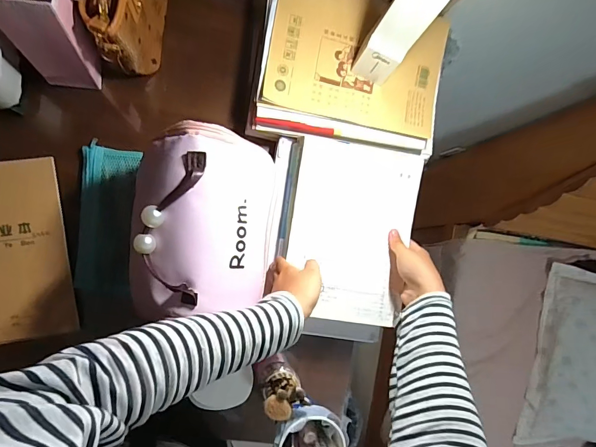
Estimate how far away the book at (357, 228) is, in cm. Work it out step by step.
Opposite edges: (363, 144), (331, 320)
Real size: about 27.0 cm
Apparent size = sqrt((363 - 331)^2 + (320 - 144)^2) = 179 px
Focal length: about 370 px
Distance = focal length * real size / apparent size = 370 * 27.0 / 179 = 55.8 cm
